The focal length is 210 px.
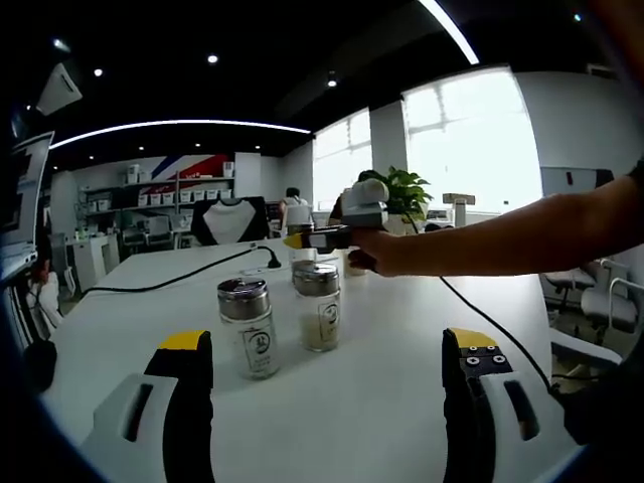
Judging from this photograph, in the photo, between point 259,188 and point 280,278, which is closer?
point 280,278

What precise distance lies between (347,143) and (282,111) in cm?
143.2

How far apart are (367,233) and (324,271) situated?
0.451 feet

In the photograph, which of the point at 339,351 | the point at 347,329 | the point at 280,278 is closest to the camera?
the point at 339,351

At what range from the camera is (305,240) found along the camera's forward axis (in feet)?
1.192

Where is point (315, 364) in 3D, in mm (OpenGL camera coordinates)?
(-13, -122, -182)

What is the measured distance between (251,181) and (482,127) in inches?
191.60

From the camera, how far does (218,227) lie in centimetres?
108.4

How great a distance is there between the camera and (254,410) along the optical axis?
11.7cm

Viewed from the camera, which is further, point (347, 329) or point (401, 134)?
point (401, 134)

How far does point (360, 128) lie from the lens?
321.5 centimetres

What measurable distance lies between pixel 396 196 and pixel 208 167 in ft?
16.323

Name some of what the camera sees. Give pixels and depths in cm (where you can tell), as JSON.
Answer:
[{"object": "white table", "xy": [382, 403], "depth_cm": 12.6}, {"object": "black cable", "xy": [179, 279]}]

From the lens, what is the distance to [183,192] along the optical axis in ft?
12.634

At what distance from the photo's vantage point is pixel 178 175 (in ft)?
11.907

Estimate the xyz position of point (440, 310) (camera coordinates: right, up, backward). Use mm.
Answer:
(168, -105, -274)

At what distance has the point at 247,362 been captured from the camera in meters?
0.149

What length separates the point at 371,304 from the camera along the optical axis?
32.0 cm
